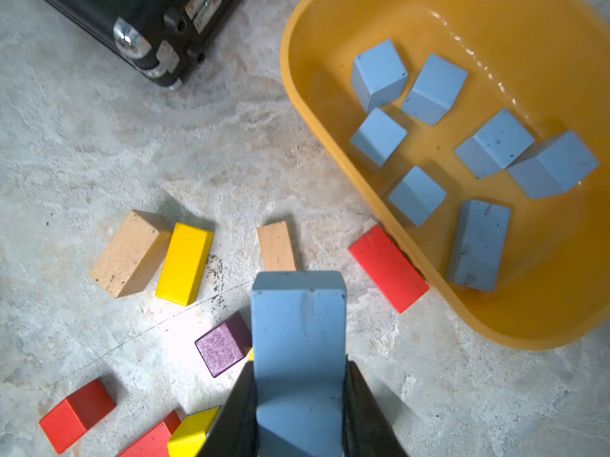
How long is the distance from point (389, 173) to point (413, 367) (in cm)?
14.8

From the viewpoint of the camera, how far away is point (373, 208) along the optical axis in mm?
157

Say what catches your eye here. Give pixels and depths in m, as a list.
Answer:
- blue brick [298,339]: 0.076 m
- red brick [387,269]: 0.204 m

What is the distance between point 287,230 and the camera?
210 mm

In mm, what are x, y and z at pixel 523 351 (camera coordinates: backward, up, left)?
(-211, -91, -171)

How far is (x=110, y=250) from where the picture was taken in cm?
19.6

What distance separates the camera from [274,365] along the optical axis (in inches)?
3.02

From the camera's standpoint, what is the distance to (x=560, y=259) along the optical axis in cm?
19.7

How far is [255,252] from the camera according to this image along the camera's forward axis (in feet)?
0.732

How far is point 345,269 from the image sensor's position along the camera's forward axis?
22.0 centimetres

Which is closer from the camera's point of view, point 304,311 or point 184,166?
point 304,311

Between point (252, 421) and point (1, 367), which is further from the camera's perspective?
point (1, 367)

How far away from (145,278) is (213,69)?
0.181m

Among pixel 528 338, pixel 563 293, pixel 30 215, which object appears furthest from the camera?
pixel 30 215

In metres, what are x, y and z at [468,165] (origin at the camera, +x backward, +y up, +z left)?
(-0.211, 0.047, -0.129)

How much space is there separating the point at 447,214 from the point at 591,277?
0.088 metres

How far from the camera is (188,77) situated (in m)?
0.232

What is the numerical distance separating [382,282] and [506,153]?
119 mm
